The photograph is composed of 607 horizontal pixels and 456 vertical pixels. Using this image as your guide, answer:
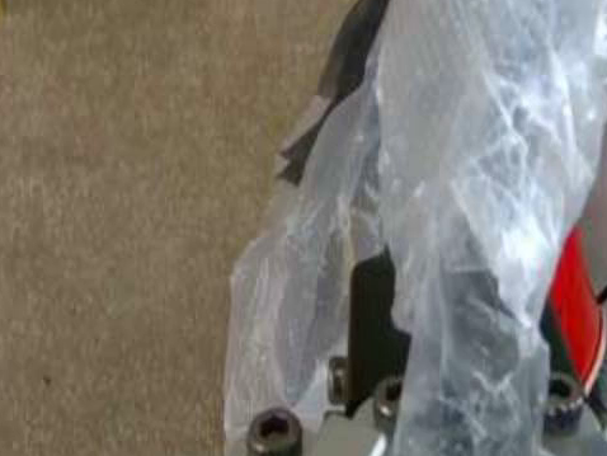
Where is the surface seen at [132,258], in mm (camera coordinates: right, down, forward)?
(-126, 18, 482)

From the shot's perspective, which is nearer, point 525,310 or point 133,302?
point 525,310

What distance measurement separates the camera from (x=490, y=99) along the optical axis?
0.337 feet

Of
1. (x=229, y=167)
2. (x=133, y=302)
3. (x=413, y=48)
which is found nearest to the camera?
(x=413, y=48)

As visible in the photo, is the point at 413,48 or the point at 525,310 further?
the point at 413,48

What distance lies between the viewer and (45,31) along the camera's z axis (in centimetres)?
51.8

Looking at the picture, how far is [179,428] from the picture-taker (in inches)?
17.86

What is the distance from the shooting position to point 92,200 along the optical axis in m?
0.487

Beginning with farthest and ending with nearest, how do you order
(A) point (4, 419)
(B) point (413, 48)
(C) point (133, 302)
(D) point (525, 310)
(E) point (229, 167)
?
(E) point (229, 167)
(C) point (133, 302)
(A) point (4, 419)
(B) point (413, 48)
(D) point (525, 310)

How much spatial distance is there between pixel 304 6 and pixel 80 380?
1.051 ft

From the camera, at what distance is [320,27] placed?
59.5 centimetres

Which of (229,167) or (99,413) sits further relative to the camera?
(229,167)

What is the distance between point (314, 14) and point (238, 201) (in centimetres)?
17.0

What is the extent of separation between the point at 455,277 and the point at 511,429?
0.020 metres

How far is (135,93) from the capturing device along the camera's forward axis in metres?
0.523

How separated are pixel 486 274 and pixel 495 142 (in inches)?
0.69

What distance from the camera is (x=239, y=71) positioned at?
0.556m

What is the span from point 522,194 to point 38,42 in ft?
1.606

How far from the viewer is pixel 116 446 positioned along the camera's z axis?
1.440ft

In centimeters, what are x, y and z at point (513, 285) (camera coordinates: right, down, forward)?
(3.4, 0.7, 9.6)

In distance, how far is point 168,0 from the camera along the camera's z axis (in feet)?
1.826

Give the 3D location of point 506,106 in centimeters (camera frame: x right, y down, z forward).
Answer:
(3.4, -1.6, 10.2)
